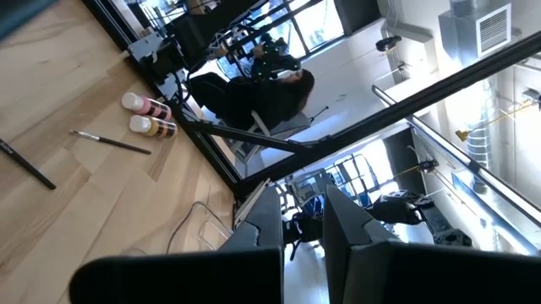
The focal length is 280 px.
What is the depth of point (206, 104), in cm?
228.2
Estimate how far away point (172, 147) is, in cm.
55.0
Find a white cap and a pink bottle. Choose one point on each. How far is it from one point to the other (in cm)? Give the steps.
White cap: pixel (139, 122), depth ≈ 44.2 cm
Pink bottle: pixel (141, 105), depth ≈ 46.0 cm
Offset in the image plane ≈ 3.1 cm
Depth offset = 46.0 - 44.2 = 1.8 cm
Straight-line distance = sqrt(offset in the image plane^2 + depth offset^2) = sqrt(3.1^2 + 1.8^2) = 3.6 cm
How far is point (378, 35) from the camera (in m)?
4.43
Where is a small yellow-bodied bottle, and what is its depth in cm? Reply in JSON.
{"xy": [156, 127], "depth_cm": 47.3}
